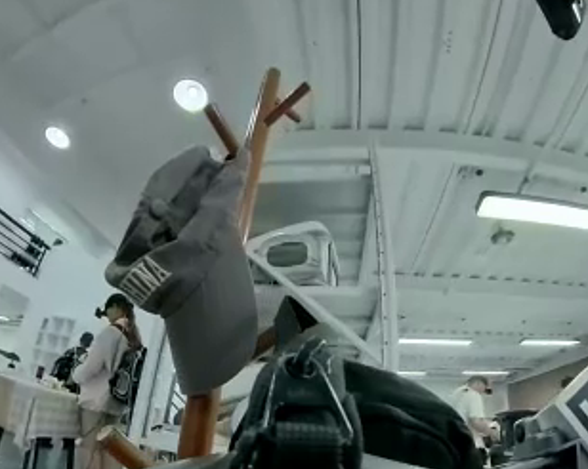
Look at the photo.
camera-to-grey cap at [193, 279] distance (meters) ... 0.2
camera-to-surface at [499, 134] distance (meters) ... 1.8
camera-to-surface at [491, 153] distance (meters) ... 1.8
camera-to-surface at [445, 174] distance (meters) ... 2.2
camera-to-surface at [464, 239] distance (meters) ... 2.7
